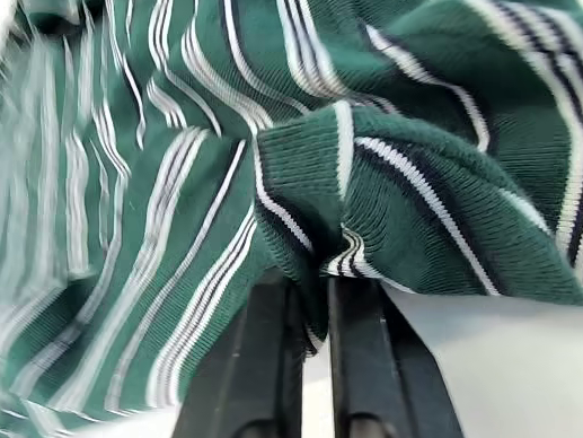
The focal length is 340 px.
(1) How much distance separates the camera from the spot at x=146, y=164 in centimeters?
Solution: 16.5 cm from the camera.
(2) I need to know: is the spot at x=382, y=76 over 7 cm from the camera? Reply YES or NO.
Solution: YES
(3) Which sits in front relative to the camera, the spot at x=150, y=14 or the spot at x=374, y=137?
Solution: The spot at x=374, y=137 is nearer the lens.
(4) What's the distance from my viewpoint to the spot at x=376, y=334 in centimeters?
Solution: 6.1 cm, roughly.
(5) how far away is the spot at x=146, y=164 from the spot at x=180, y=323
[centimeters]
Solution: Close to 8.0 cm.
